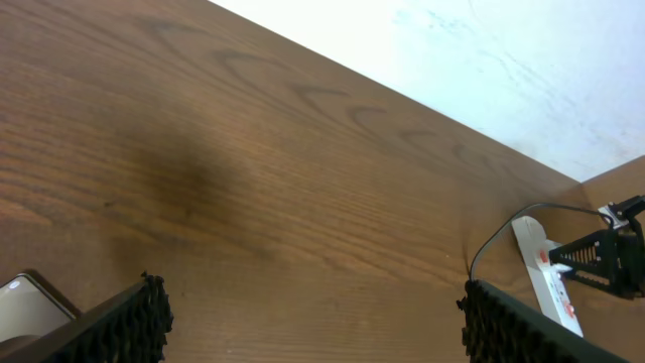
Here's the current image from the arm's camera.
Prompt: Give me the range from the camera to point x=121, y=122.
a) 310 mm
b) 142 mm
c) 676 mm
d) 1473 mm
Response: a)

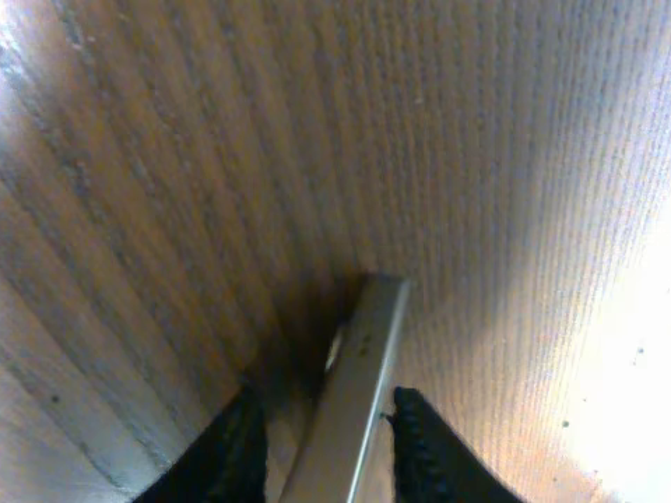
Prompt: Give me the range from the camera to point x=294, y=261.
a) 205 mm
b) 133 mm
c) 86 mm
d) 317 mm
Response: c)

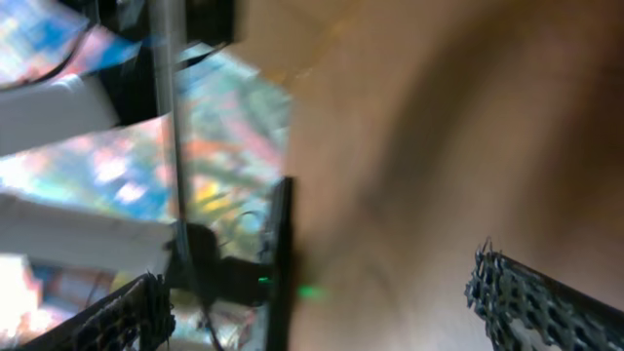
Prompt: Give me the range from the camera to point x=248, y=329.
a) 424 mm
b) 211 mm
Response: a)

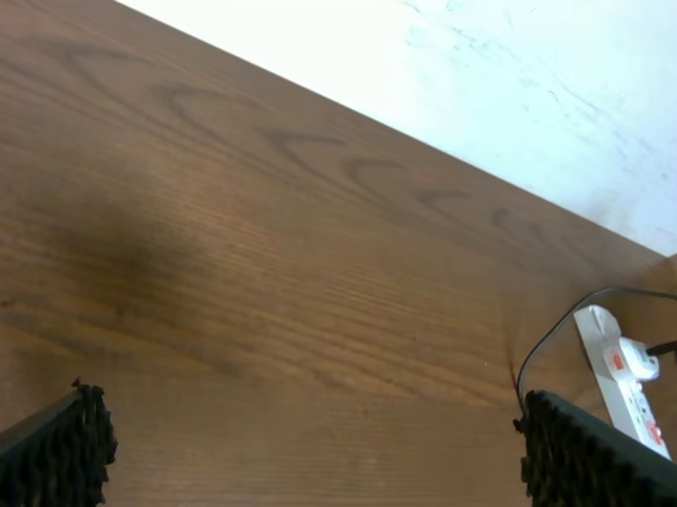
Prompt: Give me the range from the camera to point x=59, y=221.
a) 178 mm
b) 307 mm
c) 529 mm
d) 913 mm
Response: b)

